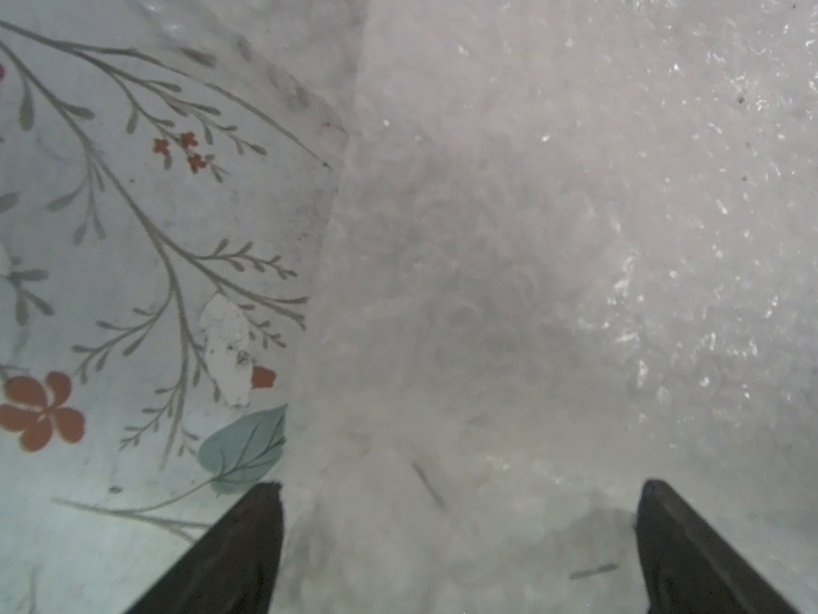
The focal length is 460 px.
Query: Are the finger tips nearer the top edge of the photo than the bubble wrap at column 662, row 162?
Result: Nope.
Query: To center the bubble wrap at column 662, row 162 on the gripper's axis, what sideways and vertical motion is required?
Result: Right by 0.057 m; up by 0.047 m.
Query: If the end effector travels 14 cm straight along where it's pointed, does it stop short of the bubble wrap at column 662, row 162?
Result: Nope.
